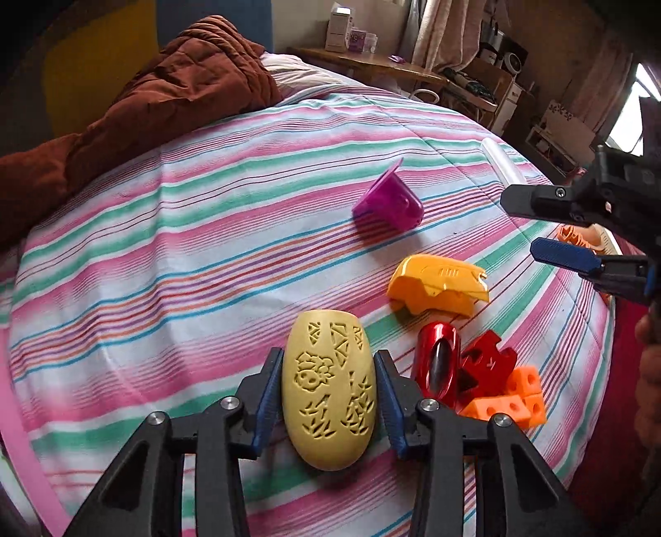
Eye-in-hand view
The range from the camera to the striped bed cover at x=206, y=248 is 0.154 metres.
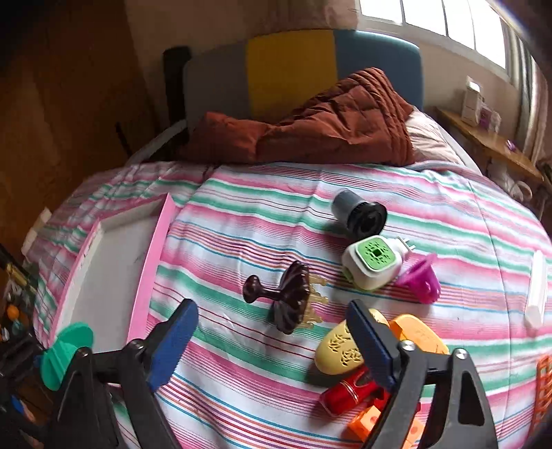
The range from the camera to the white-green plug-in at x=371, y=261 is 0.182 metres.
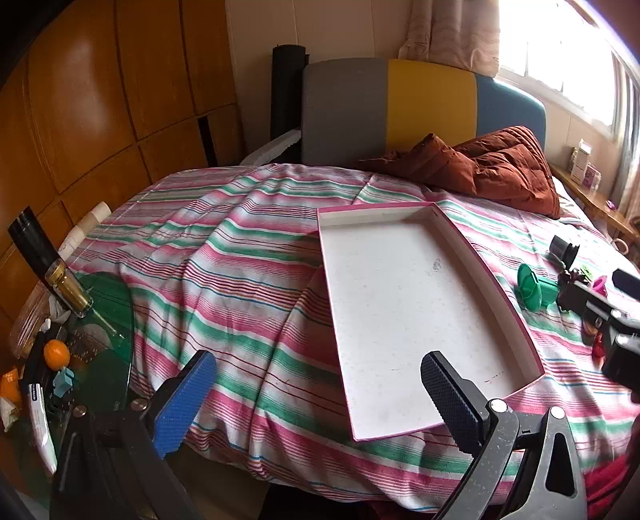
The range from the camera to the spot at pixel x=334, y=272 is 0.289 metres.
